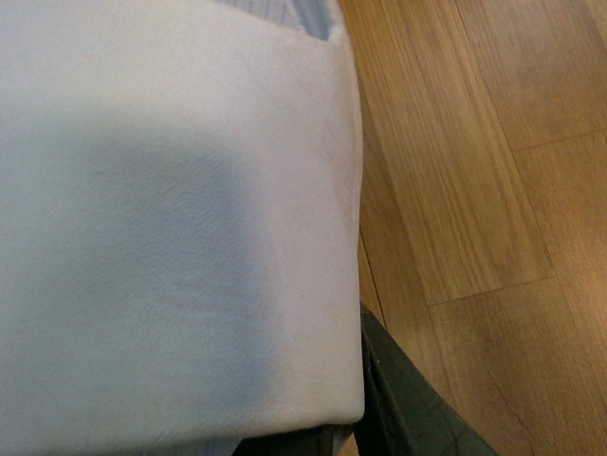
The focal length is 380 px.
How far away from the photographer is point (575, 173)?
30.9 centimetres

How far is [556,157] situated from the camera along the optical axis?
0.313 m

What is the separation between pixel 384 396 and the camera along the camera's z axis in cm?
6.4

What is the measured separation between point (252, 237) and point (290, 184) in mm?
12

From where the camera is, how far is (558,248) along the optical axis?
0.977 feet

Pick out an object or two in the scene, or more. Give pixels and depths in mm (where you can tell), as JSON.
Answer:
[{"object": "white slide", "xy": [170, 208]}, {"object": "floor", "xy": [474, 142], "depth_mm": 317}]

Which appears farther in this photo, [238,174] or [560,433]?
[560,433]

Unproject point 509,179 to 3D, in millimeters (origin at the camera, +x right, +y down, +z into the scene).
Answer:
(171, -44, 311)

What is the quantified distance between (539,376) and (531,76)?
25.0 cm

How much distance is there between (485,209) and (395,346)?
27.1 cm

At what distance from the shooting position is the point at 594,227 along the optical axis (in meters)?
0.299

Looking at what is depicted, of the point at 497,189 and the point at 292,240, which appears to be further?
the point at 497,189

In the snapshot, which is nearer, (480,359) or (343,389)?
(343,389)

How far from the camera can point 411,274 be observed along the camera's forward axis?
0.301 m

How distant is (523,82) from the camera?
0.328 metres

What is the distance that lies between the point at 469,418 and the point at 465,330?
6.5 centimetres

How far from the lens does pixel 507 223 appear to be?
0.304 metres

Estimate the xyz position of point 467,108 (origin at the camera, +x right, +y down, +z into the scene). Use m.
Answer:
(0.141, -0.107, 0.324)
